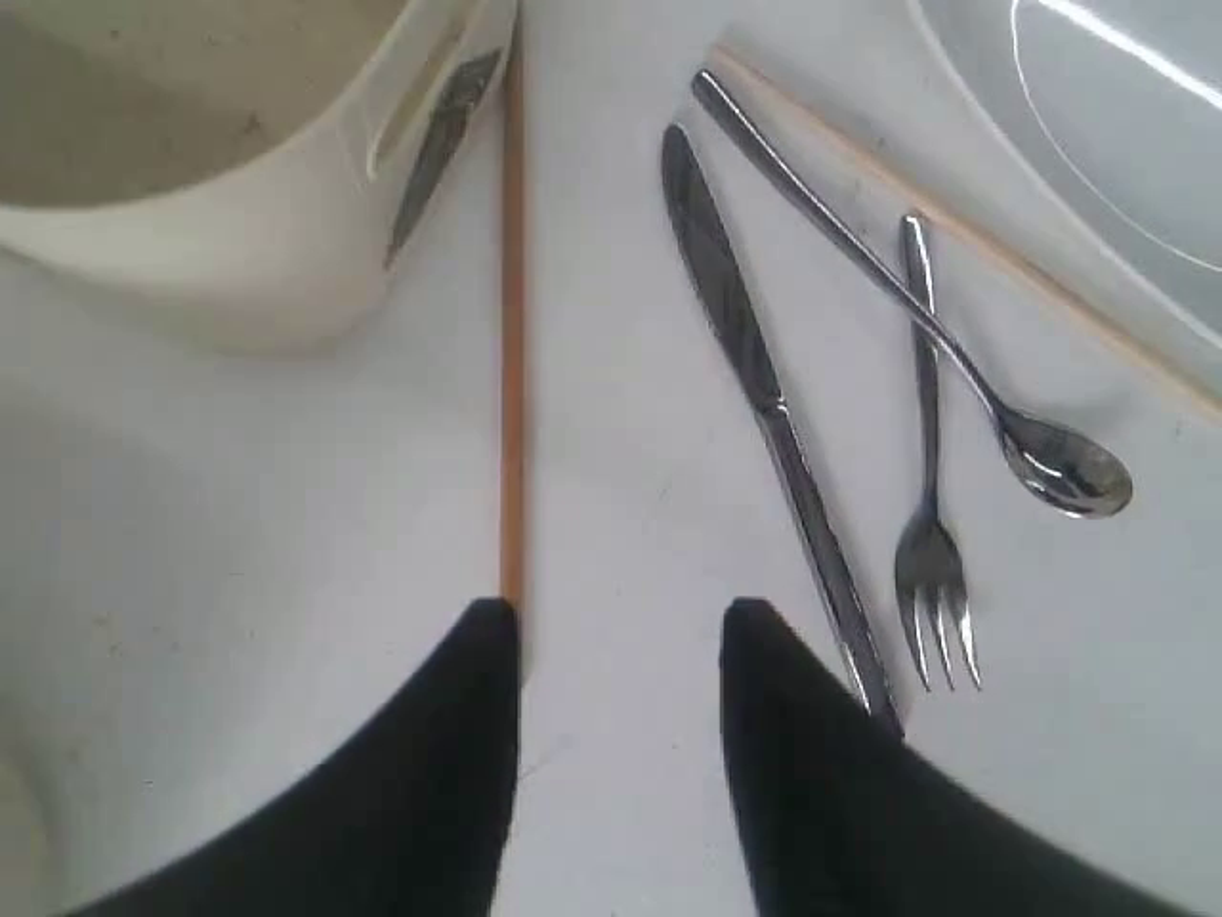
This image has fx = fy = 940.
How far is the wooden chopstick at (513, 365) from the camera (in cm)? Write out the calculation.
True size ≈ 18.9 cm
Edges: (513, 41), (513, 604)
Apparent size = 604 − 41 = 563 px
Distance from the camera = focal length × true size / apparent size = 940 × 18.9 / 563 = 31.6 cm
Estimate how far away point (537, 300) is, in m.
0.30
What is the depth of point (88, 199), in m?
0.29
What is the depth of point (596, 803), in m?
0.28
